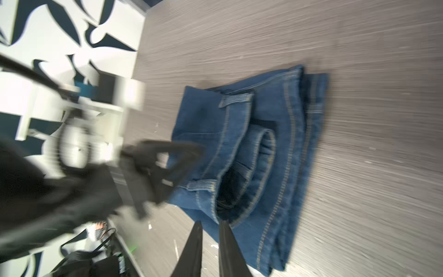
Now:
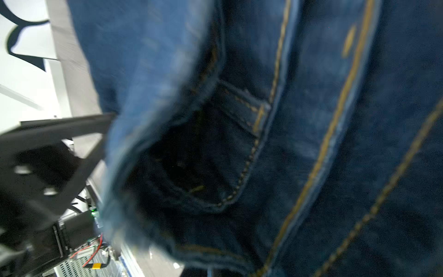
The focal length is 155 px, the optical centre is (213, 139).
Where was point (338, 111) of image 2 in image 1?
[282, 184]
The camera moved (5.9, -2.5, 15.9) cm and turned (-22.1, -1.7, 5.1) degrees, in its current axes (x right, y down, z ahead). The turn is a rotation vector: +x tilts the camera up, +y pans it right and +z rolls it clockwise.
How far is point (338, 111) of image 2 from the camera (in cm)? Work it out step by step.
Same point in image 1: (282, 184)
Lens distortion: small
Without the rotation = (282, 184) rotated by (22.1, 1.7, -5.1) degrees = (287, 117)
Shift in x = 287 - 338 = -51 px
Pixels from centre = 287 - 213 = 74 px
Depth = (focal length · move right - pixels from centre · move ahead) / shift = (155 · 5.9 - 74 · 15.9) / (-51) = (914.5 - 1176.6) / (-51) = -262.1 / (-51) = 5.1 cm
